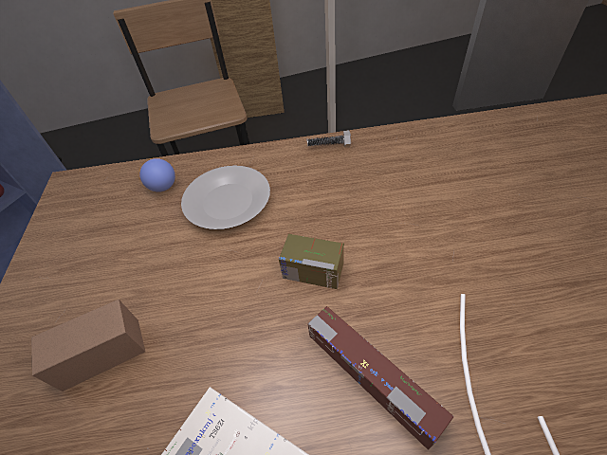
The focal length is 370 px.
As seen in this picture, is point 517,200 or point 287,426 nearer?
point 287,426

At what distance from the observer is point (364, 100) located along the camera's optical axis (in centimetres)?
252.4

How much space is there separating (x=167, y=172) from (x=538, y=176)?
72.2 centimetres

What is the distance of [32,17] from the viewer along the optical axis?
82.51 inches

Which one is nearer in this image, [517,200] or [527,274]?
[527,274]

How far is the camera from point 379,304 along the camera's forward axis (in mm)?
565

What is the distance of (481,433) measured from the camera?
440 mm

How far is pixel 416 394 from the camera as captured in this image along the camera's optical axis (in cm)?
43.8

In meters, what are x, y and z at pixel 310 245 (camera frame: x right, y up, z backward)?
(0.011, -0.027, -0.578)

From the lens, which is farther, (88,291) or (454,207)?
(454,207)

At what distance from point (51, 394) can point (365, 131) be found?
29.44 inches

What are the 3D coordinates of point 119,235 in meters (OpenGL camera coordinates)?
(-0.347, -0.015, -0.696)

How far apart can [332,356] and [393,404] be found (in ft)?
0.344

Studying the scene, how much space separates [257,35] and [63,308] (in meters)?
1.942

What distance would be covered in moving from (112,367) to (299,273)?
0.988 ft

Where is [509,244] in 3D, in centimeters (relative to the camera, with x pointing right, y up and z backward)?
(34.5, -2.8, -61.9)

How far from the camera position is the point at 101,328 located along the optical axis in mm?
498

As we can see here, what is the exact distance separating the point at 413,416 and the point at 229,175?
1.797 ft

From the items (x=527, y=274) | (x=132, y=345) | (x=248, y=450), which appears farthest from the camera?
(x=527, y=274)

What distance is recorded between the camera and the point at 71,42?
2238 millimetres

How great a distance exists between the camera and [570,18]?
6.591ft

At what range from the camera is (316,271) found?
1.846 ft

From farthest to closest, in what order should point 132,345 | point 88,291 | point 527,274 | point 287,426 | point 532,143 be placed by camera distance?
1. point 532,143
2. point 88,291
3. point 527,274
4. point 132,345
5. point 287,426
